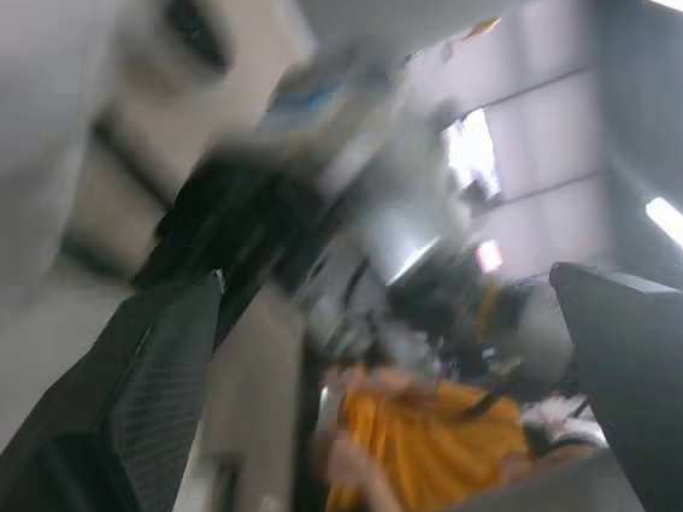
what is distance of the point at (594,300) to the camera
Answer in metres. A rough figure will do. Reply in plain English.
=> The point at (594,300) sits about 0.09m away.
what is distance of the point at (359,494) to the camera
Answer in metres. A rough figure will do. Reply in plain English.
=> The point at (359,494) sits about 0.93m away.
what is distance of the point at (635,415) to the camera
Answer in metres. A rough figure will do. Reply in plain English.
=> The point at (635,415) sits about 0.07m away.
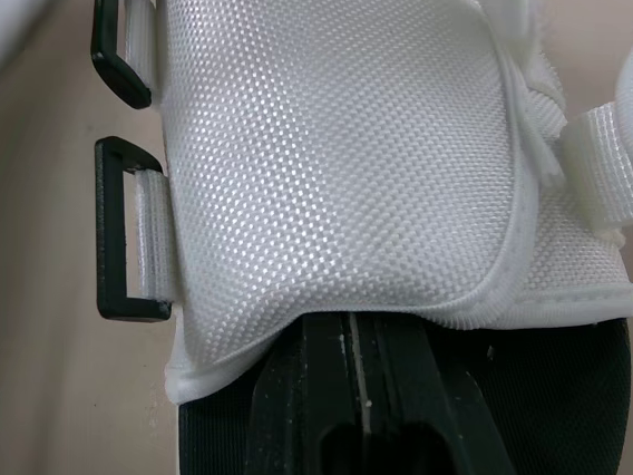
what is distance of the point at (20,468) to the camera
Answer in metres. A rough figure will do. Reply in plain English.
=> The point at (20,468) sits about 0.11m away.
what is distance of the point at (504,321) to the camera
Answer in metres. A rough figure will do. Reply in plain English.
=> The point at (504,321) sits about 0.08m away.
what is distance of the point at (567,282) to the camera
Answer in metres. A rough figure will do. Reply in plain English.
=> The point at (567,282) sits about 0.08m away.
